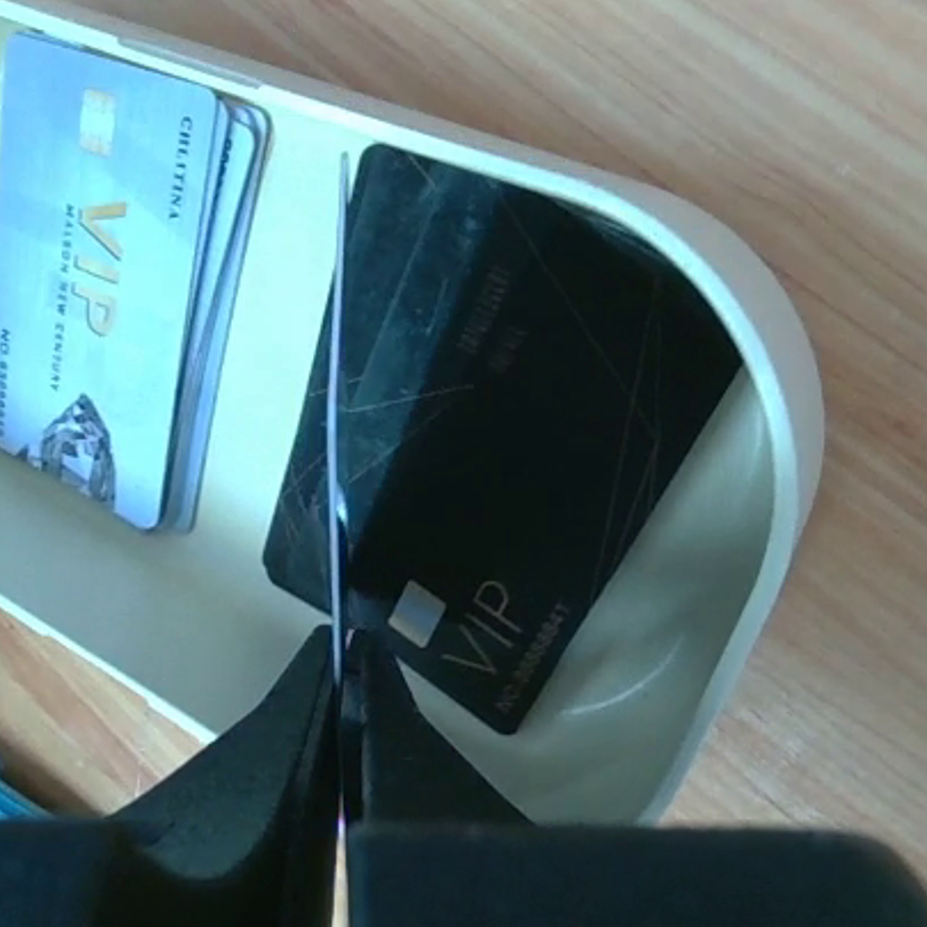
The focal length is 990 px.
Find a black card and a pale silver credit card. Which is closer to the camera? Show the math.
Black card: pixel (539, 353), depth ≈ 15.3 cm
Pale silver credit card: pixel (106, 136), depth ≈ 18.8 cm
Comparison: 15.3 < 18.8
Answer: black card
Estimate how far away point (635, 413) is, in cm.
14.9
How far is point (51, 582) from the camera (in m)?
0.190
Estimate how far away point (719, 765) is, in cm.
16.7
